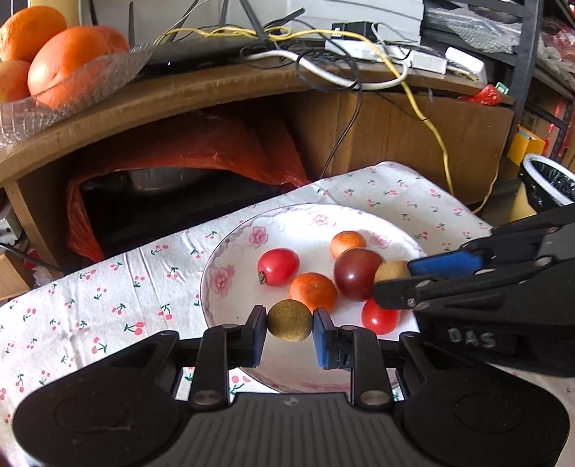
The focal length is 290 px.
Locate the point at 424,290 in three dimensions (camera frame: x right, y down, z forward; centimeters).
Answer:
(6.3, 2.6, 11.9)

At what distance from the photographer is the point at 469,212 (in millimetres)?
313

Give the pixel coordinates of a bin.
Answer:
[553, 184]

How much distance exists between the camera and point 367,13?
51.7 centimetres

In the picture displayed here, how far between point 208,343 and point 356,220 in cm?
20.2

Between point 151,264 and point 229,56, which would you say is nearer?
point 151,264

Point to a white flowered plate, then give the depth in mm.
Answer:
(227, 272), 219 mm

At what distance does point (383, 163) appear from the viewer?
0.385 meters

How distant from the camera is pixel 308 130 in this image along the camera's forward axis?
44.7 cm

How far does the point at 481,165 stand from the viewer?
1.578 feet

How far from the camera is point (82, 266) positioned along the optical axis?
288 mm

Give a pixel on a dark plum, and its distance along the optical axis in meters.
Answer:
(355,274), 0.196 meters

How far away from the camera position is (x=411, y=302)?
0.438ft

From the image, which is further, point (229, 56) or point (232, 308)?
point (229, 56)

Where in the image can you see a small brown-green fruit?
[289,321]

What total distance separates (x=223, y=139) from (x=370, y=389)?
1.102 feet

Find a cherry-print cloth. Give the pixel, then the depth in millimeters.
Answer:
(97, 310), 198 millimeters

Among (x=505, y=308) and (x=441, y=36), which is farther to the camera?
(x=441, y=36)

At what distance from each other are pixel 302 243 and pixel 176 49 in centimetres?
32.0

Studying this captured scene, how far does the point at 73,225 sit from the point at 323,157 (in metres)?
0.362

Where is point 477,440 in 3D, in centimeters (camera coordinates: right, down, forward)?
(3.9, 4.1, 3.6)

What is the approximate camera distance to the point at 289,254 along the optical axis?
0.221 m
